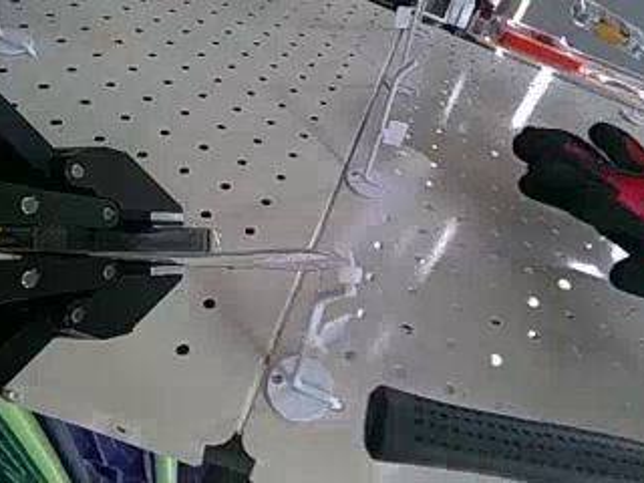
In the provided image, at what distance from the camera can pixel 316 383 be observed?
0.219 m

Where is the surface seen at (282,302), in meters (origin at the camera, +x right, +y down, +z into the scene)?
(-0.021, 0.035, 0.247)

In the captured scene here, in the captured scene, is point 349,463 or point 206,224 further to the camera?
point 206,224

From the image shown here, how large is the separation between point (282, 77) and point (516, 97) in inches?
11.49

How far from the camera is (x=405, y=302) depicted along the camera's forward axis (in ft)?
0.873

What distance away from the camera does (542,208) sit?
36.8cm

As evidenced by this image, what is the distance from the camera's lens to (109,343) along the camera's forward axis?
0.212 m

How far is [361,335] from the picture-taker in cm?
24.4

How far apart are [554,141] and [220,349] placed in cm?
23.7

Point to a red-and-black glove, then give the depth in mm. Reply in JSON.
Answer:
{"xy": [636, 212], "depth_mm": 248}

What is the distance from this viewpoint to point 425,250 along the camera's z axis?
0.984 ft

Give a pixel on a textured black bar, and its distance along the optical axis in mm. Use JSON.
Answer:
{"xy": [516, 437], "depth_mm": 140}

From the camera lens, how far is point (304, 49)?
451mm

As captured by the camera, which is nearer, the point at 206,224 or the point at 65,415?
the point at 65,415

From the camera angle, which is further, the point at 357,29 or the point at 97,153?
the point at 357,29

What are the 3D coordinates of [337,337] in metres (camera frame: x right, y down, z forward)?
(0.009, 0.053, 0.240)

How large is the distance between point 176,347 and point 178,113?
7.48 inches

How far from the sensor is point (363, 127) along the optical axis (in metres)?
0.384

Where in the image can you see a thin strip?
(264, 258)

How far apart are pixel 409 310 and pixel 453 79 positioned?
13.56 inches
